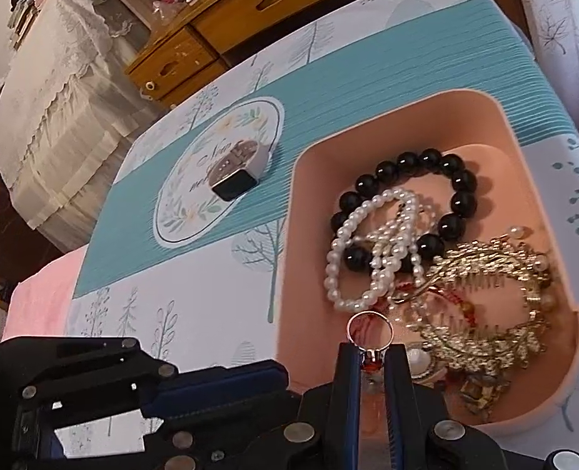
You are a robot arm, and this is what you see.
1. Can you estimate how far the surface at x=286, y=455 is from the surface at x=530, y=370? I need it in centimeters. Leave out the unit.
12.6
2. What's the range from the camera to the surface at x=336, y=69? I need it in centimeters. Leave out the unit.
38.5
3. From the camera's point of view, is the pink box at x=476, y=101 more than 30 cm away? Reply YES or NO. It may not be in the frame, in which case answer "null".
NO
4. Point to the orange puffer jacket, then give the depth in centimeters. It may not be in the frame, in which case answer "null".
null
